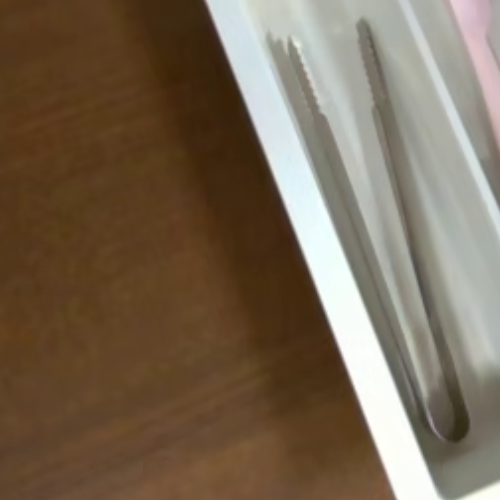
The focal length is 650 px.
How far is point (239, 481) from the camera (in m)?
0.335
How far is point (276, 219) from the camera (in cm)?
35.5
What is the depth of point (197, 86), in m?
0.365
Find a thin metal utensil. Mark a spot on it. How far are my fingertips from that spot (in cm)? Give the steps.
Where the fingertips would meet: at (265, 411), depth: about 9.5 cm
Thin metal utensil: at (425, 364), depth: about 34.1 cm
Forward = object depth - fingertip depth = 34.1 - 9.5 = 24.6 cm
Right of the fingertips: about 8.2 cm
Down from the fingertips: about 6.2 cm
Total distance = sqrt(forward^2 + right^2 + down^2) = sqrt(24.6^2 + 8.2^2 + 6.2^2) = 26.7 cm
